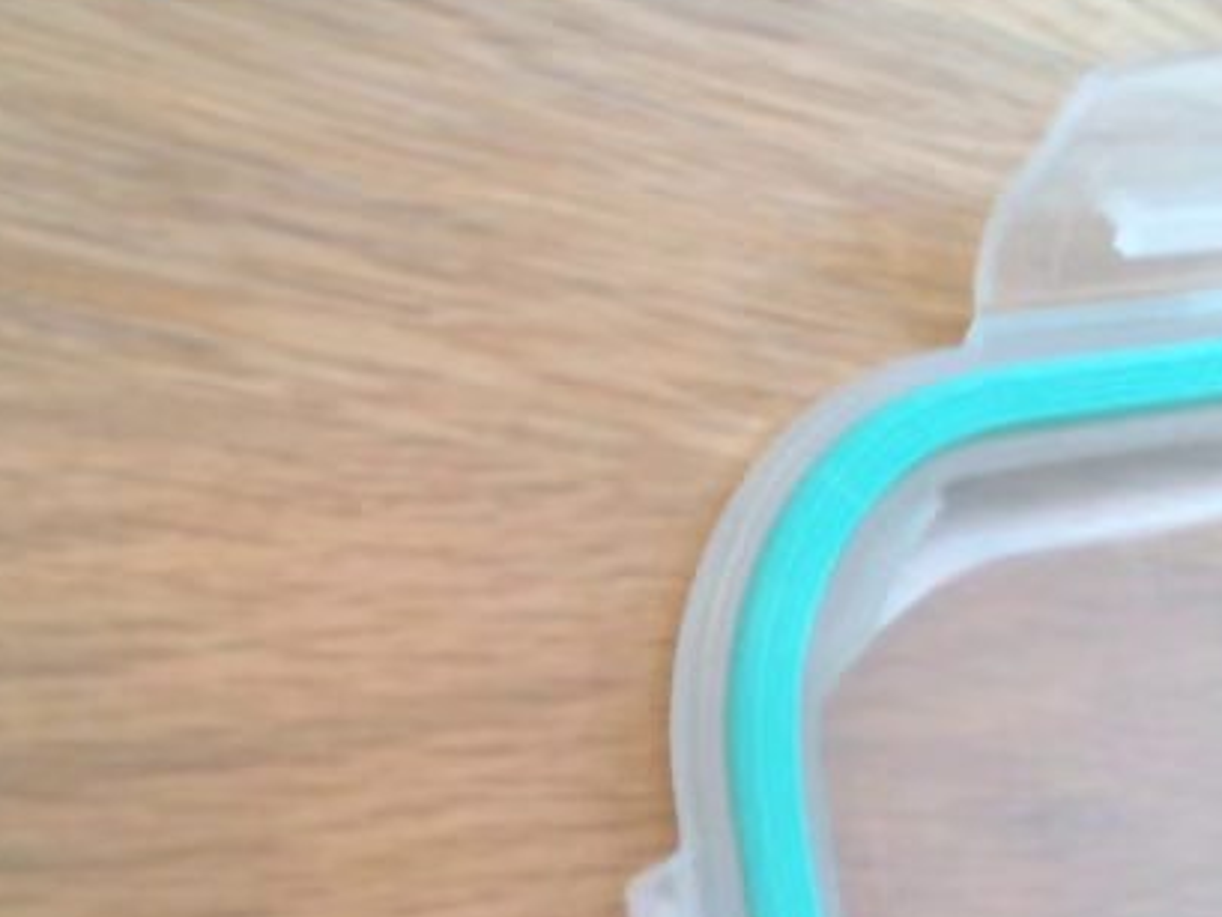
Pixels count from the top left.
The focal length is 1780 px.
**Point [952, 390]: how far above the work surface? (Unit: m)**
0.000 m

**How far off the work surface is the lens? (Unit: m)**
0.139 m

